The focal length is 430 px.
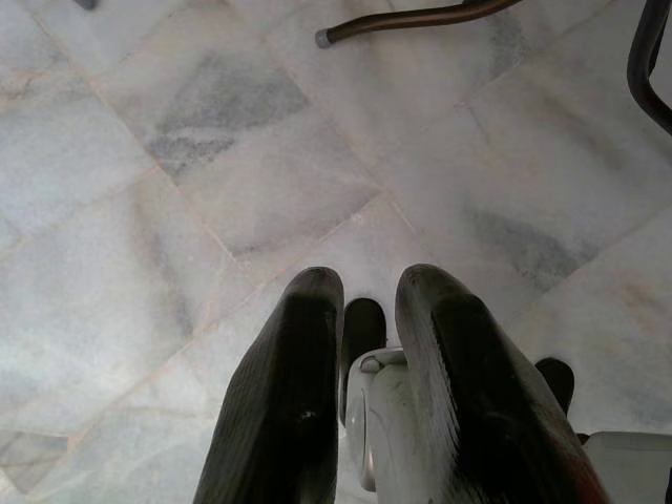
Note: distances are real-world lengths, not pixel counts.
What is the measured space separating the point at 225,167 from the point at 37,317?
36.4 cm

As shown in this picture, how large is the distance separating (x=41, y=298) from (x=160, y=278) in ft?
0.597

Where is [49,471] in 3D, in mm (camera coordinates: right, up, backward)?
(-429, -326, -630)

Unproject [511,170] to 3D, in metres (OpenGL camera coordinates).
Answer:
(0.275, 0.129, -0.677)

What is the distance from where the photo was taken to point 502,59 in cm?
69.7

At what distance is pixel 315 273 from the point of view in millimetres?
94

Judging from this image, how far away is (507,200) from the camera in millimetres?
671

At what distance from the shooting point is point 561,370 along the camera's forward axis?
2.131ft

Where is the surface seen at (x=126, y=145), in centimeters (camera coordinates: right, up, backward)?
(-33.3, 16.6, -66.3)

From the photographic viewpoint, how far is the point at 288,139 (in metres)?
0.667

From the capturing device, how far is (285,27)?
683 mm

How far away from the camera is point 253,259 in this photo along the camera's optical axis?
2.144 feet

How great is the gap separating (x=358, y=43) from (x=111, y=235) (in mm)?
493

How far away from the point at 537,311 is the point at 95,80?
78.5 cm

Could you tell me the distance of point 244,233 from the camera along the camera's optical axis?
0.656 metres

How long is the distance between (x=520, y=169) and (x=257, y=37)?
0.471 meters

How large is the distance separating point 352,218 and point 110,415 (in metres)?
0.468

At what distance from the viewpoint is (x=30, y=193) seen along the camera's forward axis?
65.6 cm
